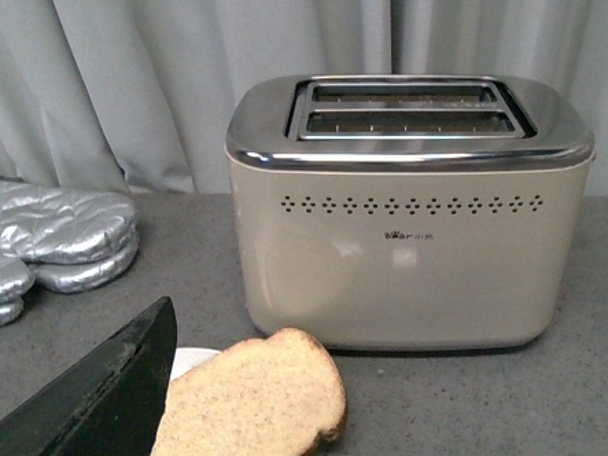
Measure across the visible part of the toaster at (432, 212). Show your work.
Real size ≈ 23.3 cm
Opposite edges: (235, 212), (577, 212)
Apparent size = 577 − 235 = 342 px
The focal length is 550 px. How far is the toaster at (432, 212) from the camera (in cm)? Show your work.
Depth = focal length × real size ÷ apparent size = 550 × 23.3 ÷ 342 = 37.5 cm
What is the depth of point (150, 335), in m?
0.09
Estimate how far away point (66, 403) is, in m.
0.07
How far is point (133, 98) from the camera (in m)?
0.58
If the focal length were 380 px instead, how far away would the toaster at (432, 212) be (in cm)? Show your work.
Depth = focal length × real size ÷ apparent size = 380 × 23.3 ÷ 342 = 25.9 cm
